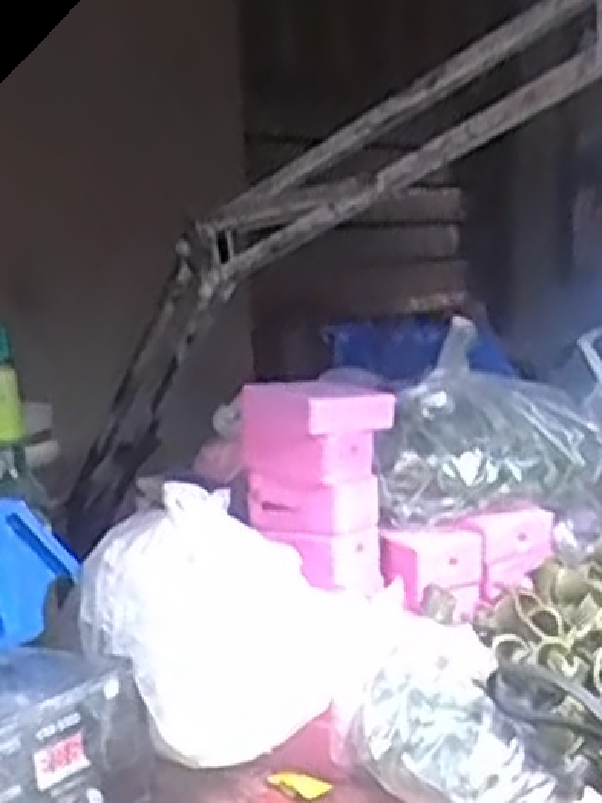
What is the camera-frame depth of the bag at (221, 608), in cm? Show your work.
Edge pixels: (96, 546), (314, 720)
Physical span across the line of sight ≈ 14.8 cm
Span in pixels = √((314 − 96)² + (720 − 546)²) = 279 px
Focal length ≈ 1210 px
Distance from the camera = focal length × physical span / span in pixels = 1210 × 14.8 / 279 = 64.2 cm
